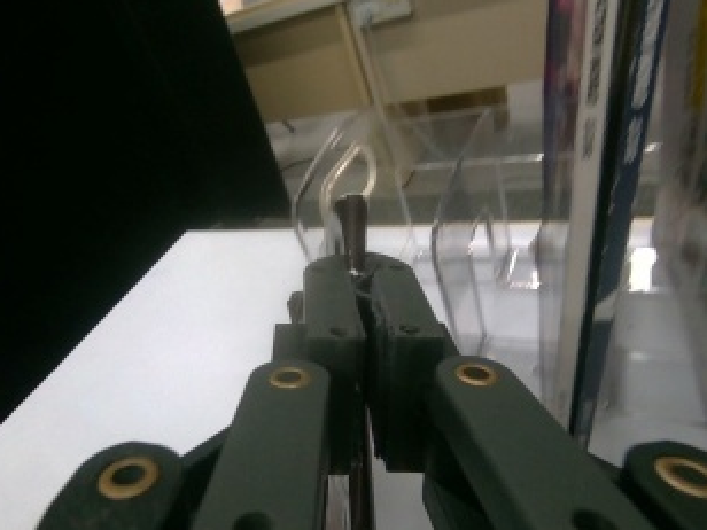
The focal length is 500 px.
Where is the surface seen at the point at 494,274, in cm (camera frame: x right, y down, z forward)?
(10.8, 0.7, 39.7)

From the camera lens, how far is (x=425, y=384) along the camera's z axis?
8.0cm

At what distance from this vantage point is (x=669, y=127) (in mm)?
315

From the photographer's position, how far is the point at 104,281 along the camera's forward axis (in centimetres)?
137.7

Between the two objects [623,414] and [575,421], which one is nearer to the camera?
[575,421]

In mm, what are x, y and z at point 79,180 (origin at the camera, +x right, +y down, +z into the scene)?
(-744, -231, 1286)

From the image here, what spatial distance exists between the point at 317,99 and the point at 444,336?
1.774 meters

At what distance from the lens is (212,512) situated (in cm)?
4.7

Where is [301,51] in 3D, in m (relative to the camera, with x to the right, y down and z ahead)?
(-0.174, -0.708, 1.639)

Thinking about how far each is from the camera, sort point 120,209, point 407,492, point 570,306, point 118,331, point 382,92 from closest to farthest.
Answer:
point 570,306, point 407,492, point 118,331, point 120,209, point 382,92

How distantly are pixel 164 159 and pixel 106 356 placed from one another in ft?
4.039

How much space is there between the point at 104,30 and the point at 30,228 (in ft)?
1.929

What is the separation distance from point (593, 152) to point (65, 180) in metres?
1.390

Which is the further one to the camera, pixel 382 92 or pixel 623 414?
pixel 382 92

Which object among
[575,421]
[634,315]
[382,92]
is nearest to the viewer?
[575,421]

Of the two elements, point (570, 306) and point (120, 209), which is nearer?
point (570, 306)

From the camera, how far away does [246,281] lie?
19.60 inches

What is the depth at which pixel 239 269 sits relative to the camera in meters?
0.520

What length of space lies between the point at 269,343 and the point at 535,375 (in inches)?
8.11

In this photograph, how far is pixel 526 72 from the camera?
1.462 metres

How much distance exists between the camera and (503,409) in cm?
6.5

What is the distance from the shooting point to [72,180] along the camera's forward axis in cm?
126.7

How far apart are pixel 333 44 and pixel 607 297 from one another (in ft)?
5.194
